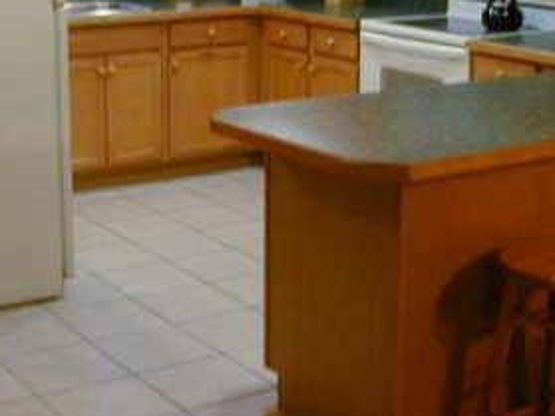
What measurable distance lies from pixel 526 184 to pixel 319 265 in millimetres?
597

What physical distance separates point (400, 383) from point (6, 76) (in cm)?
193

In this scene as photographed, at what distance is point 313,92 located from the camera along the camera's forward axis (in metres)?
6.31

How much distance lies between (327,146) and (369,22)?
2.84m

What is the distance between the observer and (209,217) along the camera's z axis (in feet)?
19.1

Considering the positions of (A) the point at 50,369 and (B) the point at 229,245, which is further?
(B) the point at 229,245

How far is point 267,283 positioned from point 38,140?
1261 mm

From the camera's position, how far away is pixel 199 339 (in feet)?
14.1

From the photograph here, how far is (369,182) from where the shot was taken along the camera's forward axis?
10.2 ft

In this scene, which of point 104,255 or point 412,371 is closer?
point 412,371

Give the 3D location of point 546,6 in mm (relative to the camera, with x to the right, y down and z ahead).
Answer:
(1208, -902, 5641)

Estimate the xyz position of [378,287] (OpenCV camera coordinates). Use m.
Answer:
(0.26, 0.20, 3.27)

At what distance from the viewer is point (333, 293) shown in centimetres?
345

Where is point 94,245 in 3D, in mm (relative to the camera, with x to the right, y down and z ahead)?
(-775, 157, 5400)

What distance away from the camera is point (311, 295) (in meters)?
3.53

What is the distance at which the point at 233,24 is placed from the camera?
6.48 m

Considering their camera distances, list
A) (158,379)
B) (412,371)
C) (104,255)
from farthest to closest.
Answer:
1. (104,255)
2. (158,379)
3. (412,371)

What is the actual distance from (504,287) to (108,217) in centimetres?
282

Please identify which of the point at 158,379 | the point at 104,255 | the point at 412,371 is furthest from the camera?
the point at 104,255

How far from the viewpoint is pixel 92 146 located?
614 centimetres

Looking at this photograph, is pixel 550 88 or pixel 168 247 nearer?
pixel 550 88

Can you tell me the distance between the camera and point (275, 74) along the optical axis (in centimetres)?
653

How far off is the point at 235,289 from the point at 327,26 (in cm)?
180
